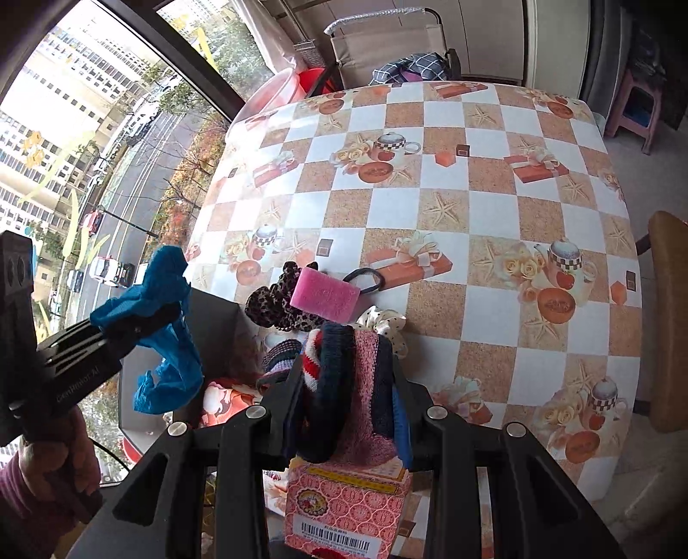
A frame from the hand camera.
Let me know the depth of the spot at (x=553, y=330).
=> 22.7 cm
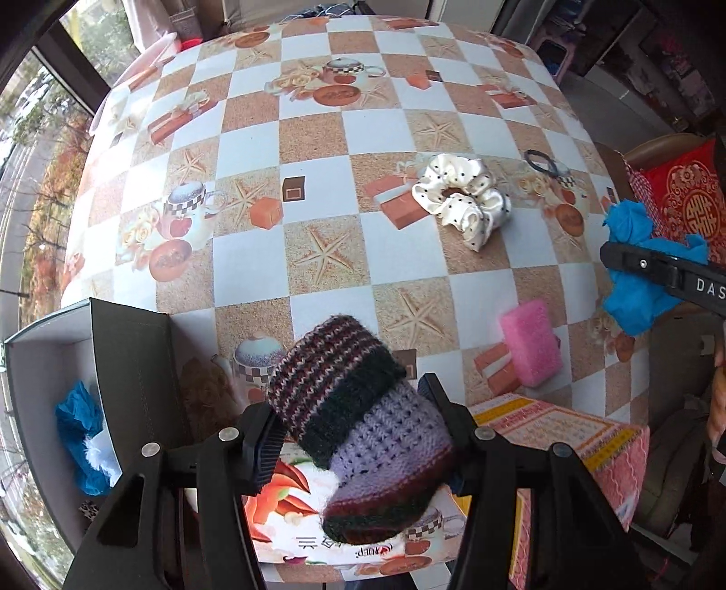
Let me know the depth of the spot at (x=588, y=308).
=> 22.9 cm
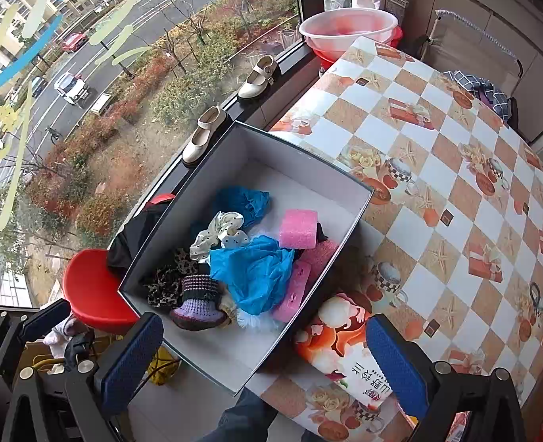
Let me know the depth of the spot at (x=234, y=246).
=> 29.4 cm
